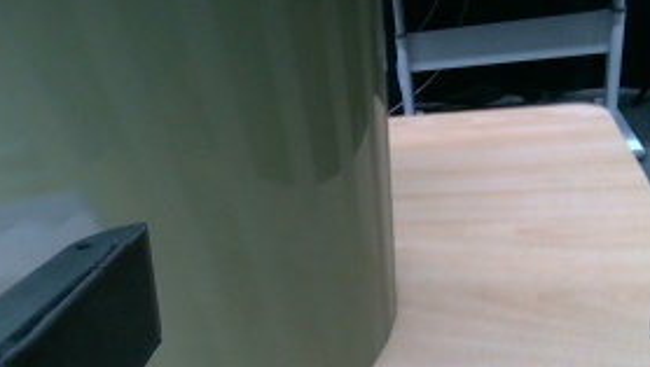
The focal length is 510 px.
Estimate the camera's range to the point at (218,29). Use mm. 128 mm
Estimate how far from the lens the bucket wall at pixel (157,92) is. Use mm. 129 mm
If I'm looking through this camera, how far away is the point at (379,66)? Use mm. 180 mm
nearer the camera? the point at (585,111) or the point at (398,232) the point at (398,232)
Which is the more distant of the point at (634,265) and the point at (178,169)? the point at (634,265)
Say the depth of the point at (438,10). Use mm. 1954 mm
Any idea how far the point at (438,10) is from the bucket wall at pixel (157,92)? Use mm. 1994 mm
